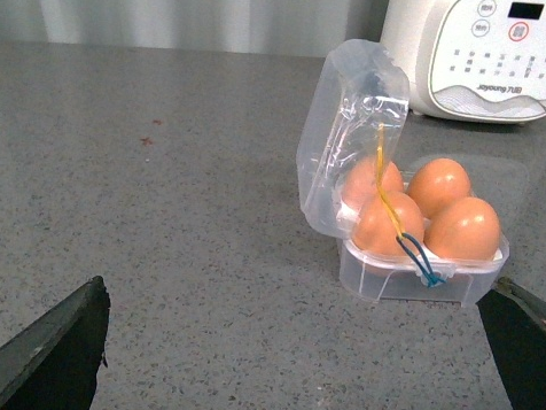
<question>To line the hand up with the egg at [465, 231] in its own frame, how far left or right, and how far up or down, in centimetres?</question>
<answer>Right 11.0 centimetres, then down 7.5 centimetres.</answer>
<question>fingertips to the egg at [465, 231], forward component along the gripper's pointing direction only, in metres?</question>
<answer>0.135 metres.</answer>
